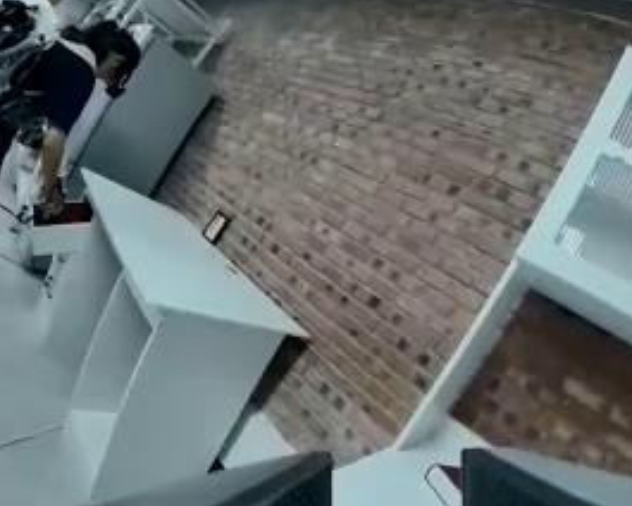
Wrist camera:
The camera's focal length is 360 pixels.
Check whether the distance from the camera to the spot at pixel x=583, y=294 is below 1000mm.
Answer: yes
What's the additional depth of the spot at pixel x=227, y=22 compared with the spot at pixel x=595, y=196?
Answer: roughly 1906mm
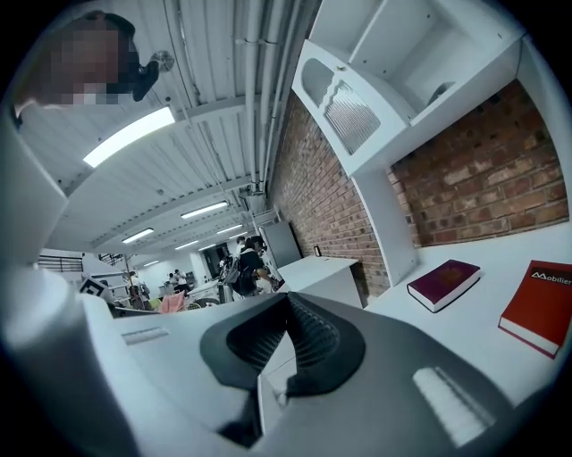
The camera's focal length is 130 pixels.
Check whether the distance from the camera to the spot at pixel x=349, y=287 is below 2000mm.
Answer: yes
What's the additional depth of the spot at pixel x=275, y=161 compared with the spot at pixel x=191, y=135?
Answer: roughly 793mm
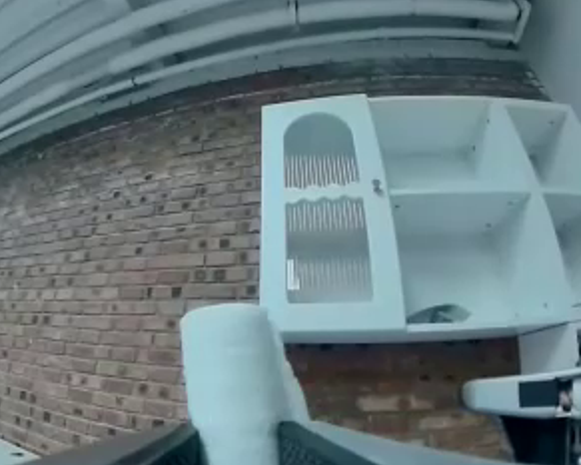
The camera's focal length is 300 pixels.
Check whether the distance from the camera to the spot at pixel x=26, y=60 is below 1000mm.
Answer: no
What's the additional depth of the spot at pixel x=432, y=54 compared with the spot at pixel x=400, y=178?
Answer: roughly 346mm
